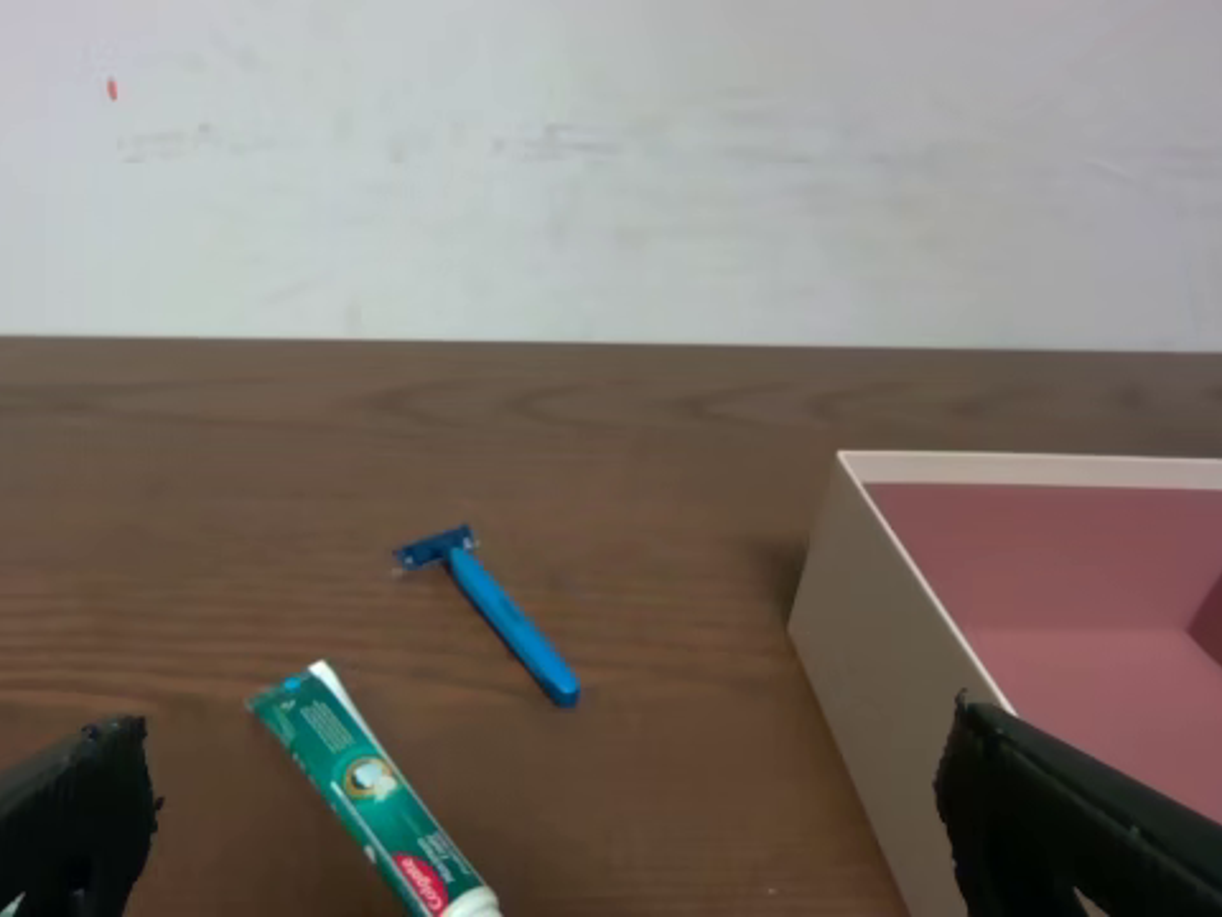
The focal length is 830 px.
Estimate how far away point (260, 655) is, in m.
0.34
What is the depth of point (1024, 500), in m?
0.33
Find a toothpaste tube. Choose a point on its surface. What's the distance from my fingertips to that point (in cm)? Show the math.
Where the fingertips would meet: at (520, 752), depth ≈ 9.5 cm
Toothpaste tube: at (306, 711), depth ≈ 29.8 cm
Ahead = object depth - fingertip depth = 29.8 - 9.5 = 20.3 cm
Right of the fingertips ≈ -7.9 cm
Down from the fingertips ≈ 5.7 cm
Distance = sqrt(ahead^2 + right^2 + down^2) = sqrt(20.3^2 + (-7.9)^2 + 5.7^2) = 22.5 cm
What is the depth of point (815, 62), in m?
0.53
